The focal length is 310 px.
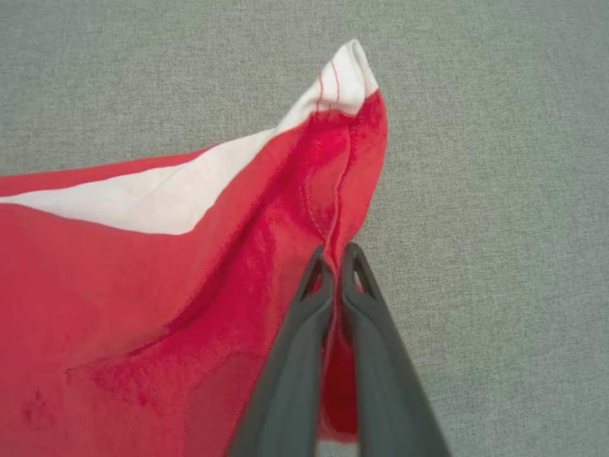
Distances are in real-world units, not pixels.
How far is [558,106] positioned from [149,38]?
0.272 metres

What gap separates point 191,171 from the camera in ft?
0.563

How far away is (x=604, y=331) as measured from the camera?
17.8 cm

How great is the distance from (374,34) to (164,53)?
0.435 ft

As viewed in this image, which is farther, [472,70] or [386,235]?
[472,70]

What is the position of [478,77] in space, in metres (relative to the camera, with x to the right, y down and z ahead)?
(0.117, -0.102, 0.201)

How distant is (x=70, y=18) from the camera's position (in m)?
0.194

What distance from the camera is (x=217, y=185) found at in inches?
6.66

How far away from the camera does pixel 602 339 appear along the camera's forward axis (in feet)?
0.581

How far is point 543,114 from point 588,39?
3.63 inches

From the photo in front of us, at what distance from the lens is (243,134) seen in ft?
0.591

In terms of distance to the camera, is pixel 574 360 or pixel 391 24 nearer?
pixel 574 360

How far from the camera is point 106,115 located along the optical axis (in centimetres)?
17.9

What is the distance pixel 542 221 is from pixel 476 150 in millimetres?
60

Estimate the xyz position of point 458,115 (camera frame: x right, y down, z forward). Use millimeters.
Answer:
(99, -72, 194)

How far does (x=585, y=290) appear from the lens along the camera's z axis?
181 mm

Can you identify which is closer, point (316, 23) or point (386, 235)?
point (386, 235)

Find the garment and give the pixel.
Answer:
(110, 279)
